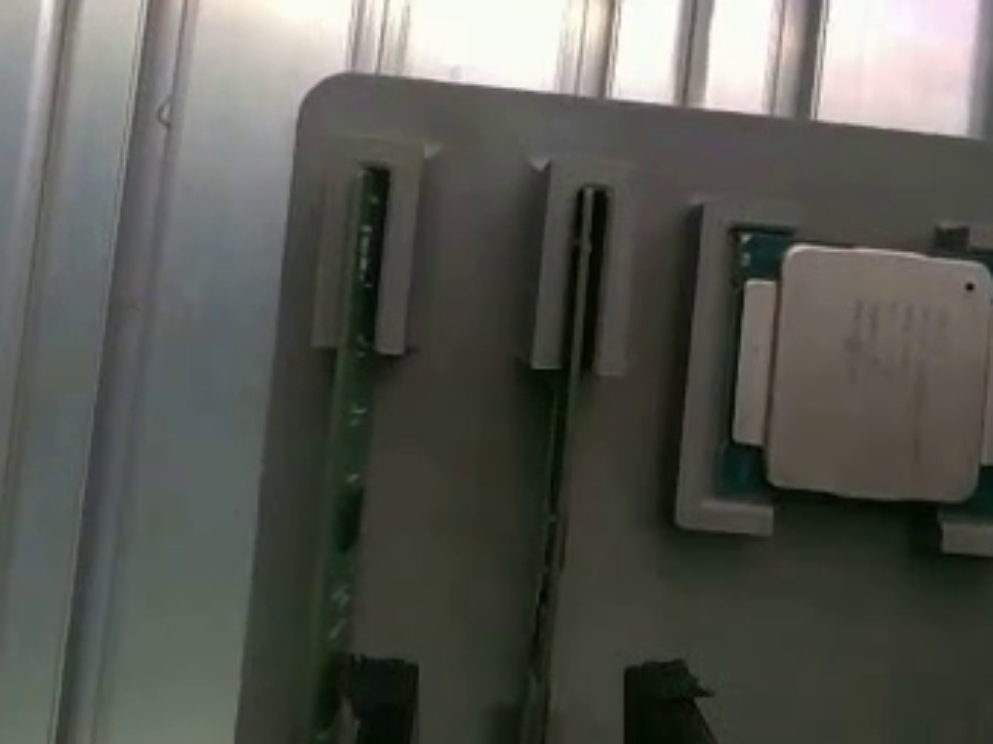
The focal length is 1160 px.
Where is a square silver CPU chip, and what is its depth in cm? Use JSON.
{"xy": [883, 332], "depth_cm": 20.0}
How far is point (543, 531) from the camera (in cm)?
20.5
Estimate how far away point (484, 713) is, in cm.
20.8
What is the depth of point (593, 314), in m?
0.191
